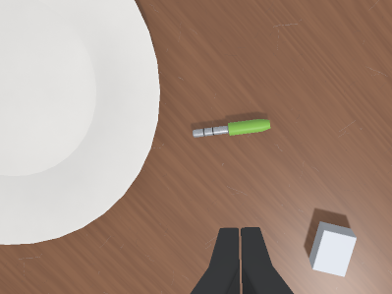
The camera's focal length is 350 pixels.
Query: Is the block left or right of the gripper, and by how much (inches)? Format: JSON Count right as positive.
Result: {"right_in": 3.1}
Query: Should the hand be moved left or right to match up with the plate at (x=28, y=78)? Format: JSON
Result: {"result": "left"}
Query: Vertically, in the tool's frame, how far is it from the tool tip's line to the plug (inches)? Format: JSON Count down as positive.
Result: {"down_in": -0.2}
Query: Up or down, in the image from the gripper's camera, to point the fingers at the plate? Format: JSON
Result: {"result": "up"}
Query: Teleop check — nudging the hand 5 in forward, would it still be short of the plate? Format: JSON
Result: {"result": true}
